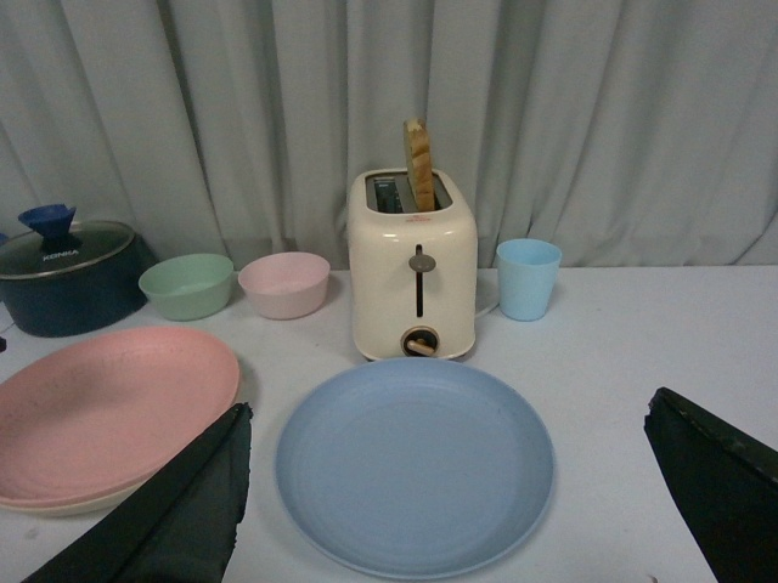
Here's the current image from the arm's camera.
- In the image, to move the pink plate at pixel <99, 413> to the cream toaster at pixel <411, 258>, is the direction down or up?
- up
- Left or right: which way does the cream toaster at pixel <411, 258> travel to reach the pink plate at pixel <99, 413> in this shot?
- left
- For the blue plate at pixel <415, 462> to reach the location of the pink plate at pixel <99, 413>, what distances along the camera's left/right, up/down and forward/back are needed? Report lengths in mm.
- left 306 mm; up 26 mm; forward 61 mm
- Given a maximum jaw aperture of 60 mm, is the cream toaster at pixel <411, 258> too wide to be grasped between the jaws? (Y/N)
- Y
